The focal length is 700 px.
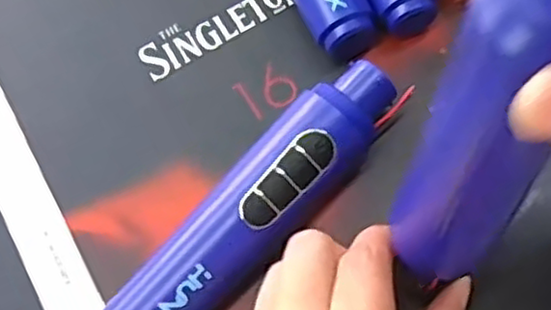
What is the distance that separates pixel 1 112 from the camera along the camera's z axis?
37.1 cm

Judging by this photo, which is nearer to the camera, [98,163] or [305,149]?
[305,149]

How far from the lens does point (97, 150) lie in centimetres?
35.8

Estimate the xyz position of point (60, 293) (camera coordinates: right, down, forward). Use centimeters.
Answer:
(-9.7, 6.2, 33.6)

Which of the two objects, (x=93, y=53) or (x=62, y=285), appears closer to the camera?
(x=62, y=285)

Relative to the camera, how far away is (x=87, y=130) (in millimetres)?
362

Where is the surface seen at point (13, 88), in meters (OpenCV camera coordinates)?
(-0.134, -0.035, 0.374)

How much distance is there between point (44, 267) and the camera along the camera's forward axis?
34.0 cm

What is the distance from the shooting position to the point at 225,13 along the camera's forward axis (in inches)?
14.76

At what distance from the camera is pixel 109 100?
14.43 inches

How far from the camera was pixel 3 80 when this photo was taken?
376mm

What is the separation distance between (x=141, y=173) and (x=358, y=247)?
133 mm

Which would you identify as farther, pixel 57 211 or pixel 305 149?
pixel 57 211

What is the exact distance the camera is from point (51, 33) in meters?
0.382

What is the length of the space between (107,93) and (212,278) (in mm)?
124

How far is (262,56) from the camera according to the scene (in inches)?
14.30

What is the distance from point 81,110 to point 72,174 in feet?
0.111

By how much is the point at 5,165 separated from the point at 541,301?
0.266 meters

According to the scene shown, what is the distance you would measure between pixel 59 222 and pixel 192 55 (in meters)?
0.104

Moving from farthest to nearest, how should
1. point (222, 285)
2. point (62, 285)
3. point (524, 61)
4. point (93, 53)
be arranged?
point (93, 53) → point (62, 285) → point (222, 285) → point (524, 61)

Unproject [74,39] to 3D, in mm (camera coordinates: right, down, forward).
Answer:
(-106, -62, 380)

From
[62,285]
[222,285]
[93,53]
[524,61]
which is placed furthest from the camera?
[93,53]

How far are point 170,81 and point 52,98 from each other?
61 millimetres
